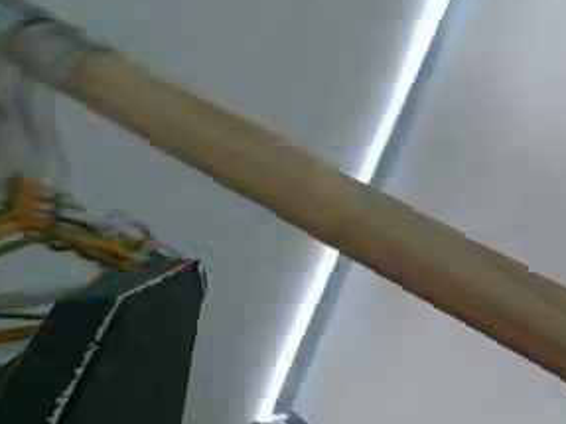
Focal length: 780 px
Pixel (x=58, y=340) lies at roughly 7.5 cm from the camera.
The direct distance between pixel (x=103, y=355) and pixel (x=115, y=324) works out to 0.4 cm.
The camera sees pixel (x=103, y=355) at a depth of 7.3 cm.
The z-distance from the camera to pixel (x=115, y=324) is 7.7 cm.
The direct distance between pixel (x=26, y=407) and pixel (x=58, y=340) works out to 0.9 cm.
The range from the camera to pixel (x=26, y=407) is 6.7 cm.
